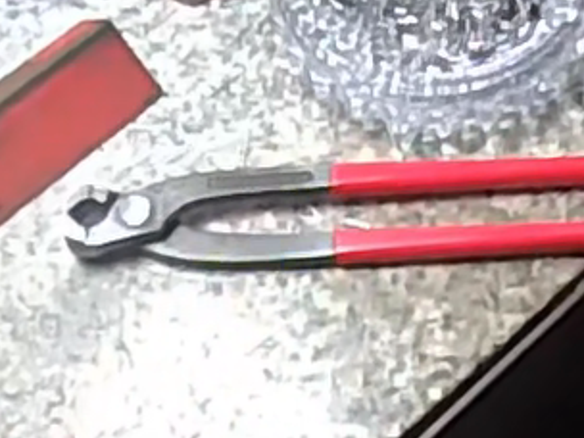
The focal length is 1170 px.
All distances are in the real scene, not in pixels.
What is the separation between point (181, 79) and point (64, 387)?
125 mm

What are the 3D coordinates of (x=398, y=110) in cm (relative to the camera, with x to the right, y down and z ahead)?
(4.0, -4.1, 43.3)

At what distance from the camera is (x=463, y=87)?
42.4 centimetres

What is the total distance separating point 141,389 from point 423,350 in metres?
0.096

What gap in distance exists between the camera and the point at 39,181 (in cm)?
44.0

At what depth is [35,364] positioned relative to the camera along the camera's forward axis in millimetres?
413

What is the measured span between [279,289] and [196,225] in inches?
1.51

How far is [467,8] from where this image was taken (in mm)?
448

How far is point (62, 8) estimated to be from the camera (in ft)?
1.566

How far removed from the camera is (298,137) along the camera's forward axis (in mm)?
441

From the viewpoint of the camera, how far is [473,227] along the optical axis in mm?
415

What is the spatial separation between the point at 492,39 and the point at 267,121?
0.300 feet

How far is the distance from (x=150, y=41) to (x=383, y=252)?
13.1 centimetres

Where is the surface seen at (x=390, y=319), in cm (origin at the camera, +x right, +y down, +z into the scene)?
(3.5, 3.4, 40.7)

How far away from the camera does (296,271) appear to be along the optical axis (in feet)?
1.373

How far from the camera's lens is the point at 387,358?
0.401 m

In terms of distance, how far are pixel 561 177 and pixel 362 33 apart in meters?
0.095

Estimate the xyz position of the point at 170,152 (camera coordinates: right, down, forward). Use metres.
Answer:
(-0.045, -0.025, 0.443)
